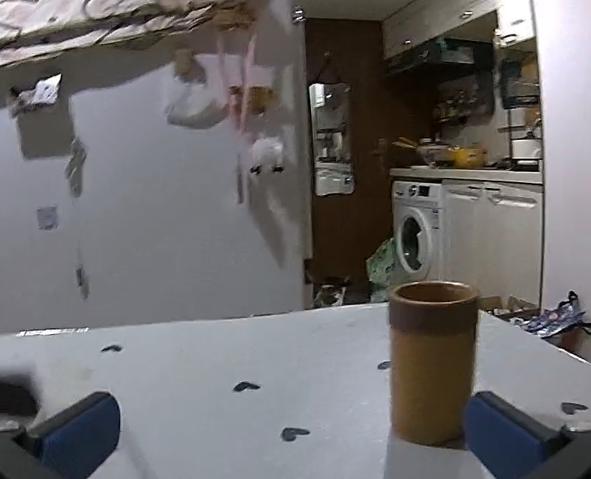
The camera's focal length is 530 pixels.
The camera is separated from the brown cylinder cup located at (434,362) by 0.39 m.
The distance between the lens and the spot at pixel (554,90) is 1.82 m.
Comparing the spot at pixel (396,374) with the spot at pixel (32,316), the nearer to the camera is the spot at pixel (396,374).
